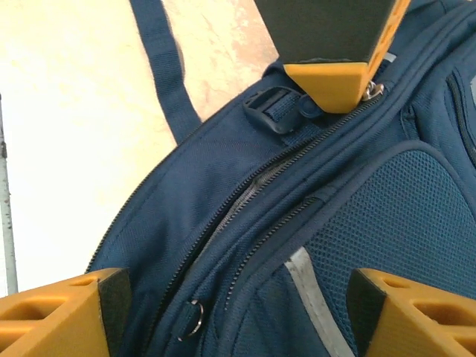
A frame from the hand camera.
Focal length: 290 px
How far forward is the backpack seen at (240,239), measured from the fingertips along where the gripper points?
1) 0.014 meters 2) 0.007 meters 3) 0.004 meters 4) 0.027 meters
4
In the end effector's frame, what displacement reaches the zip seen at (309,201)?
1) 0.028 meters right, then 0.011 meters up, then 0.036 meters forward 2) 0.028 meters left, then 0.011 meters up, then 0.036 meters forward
1
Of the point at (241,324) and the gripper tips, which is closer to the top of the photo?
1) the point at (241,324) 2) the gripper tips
2
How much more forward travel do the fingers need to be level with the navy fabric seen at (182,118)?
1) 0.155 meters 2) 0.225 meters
1
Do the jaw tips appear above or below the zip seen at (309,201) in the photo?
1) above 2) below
2
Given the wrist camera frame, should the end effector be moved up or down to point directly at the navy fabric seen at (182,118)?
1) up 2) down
1
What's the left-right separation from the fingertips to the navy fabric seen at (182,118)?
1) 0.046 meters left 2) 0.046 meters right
1
